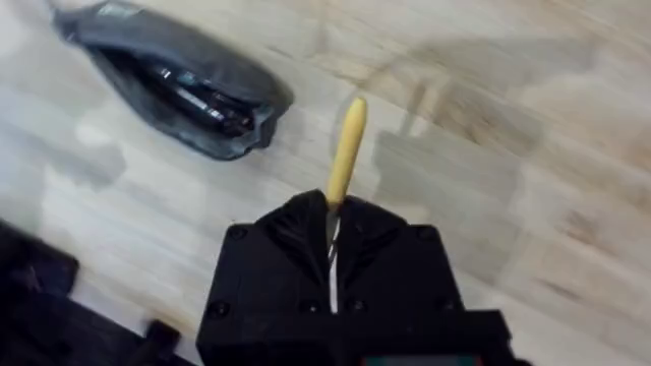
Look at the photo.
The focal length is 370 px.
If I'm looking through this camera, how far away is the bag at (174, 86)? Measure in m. I'd estimate 0.390 m.
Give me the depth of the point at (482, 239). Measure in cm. Looks like 41.5 cm.
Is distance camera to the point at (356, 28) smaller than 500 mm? Yes
